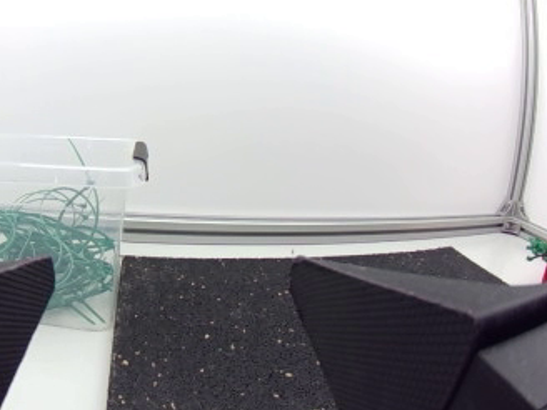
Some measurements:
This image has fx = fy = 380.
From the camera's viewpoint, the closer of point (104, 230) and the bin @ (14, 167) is the bin @ (14, 167).
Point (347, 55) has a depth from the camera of 0.647 meters.
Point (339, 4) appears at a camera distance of 0.613 meters.
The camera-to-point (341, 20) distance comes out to 0.624 meters.
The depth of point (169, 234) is 0.593 meters.
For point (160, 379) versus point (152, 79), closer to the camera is point (160, 379).
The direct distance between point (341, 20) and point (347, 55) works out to 0.065 meters.
